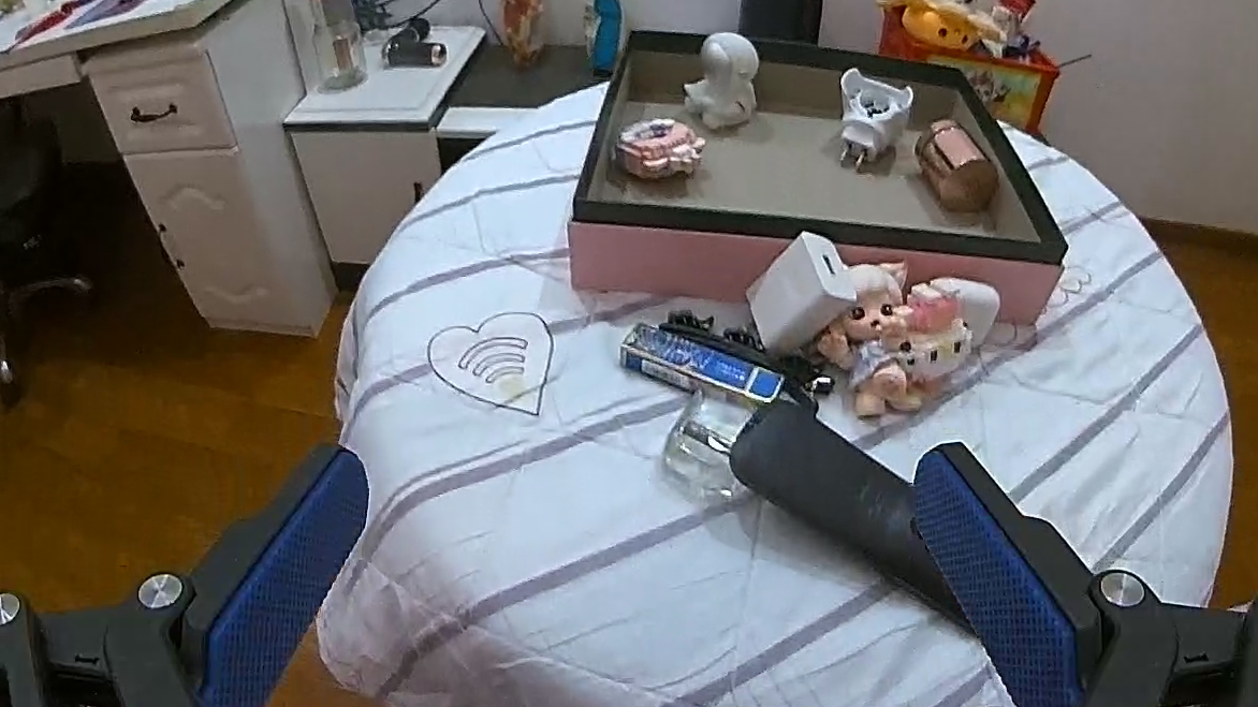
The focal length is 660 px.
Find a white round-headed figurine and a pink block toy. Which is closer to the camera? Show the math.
White round-headed figurine: at (725, 74), depth ≈ 47.3 cm
Pink block toy: at (656, 146), depth ≈ 42.7 cm
Depths: 42.7 < 47.3
Closer: pink block toy
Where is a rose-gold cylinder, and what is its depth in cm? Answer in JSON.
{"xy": [955, 177], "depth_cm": 41.1}
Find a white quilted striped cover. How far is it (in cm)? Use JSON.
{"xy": [1079, 411], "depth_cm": 30.0}
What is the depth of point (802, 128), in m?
0.51
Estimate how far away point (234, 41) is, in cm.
89.8
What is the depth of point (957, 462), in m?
0.10
